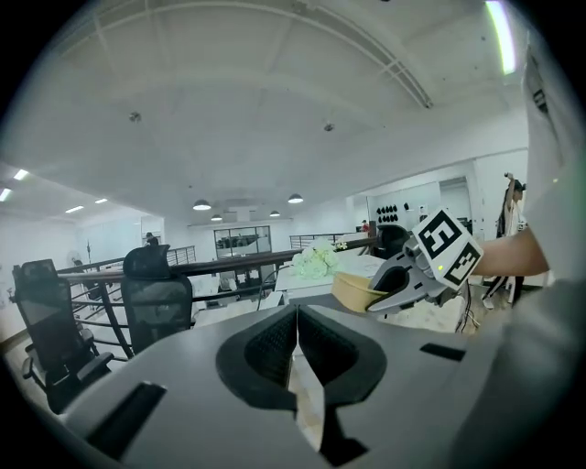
What distance is the spot at (237, 149) from the camera at, in feet? -> 10.1 feet.
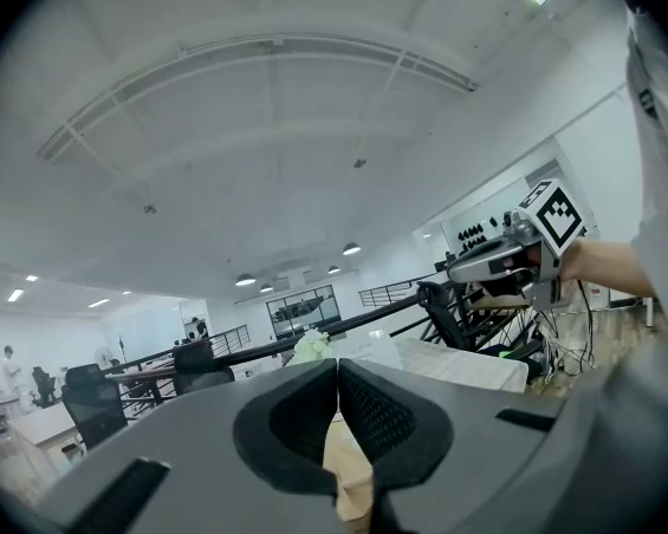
What distance is the spot at (255, 241) from the camera at, in feet? -> 15.4 feet.
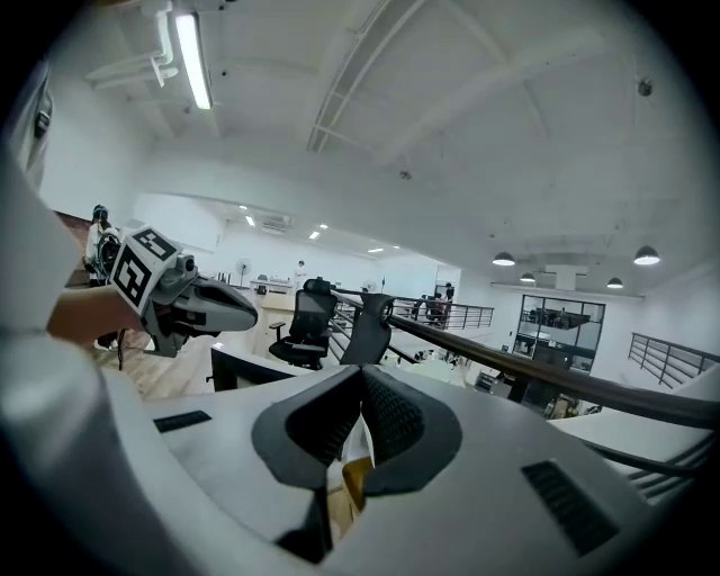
What distance is the spot at (246, 158) from the camera at, in feet? -> 7.3 feet.
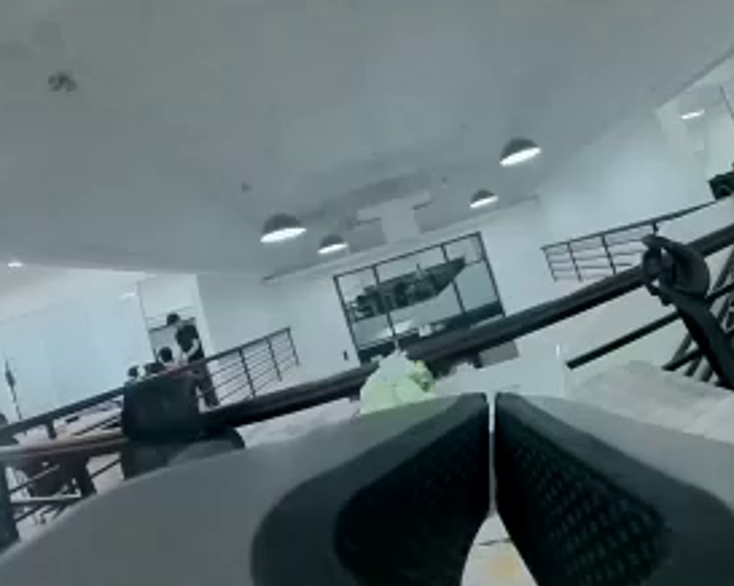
What distance is the spot at (138, 44) from the camera at, in feet? -> 9.3 feet.
